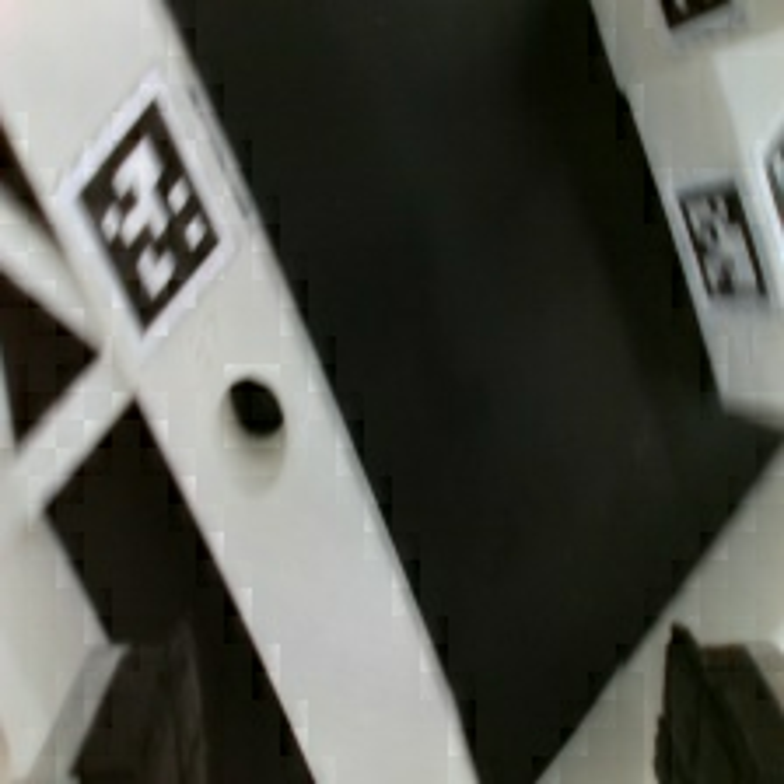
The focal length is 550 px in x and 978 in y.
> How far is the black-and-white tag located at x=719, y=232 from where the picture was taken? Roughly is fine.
about 6in
